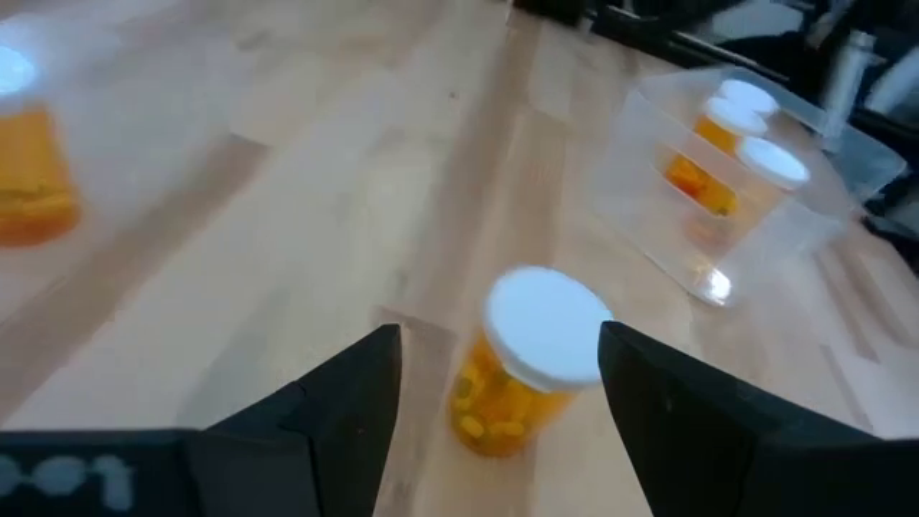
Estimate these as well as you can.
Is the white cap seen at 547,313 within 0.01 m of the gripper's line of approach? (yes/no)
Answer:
No.
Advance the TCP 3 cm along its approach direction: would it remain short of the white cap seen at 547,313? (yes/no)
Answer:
Yes.
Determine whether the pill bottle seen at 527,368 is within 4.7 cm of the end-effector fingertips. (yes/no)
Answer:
Yes.
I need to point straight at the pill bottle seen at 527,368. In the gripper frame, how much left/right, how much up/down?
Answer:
Right: 0.009 m, then down: 0.023 m.
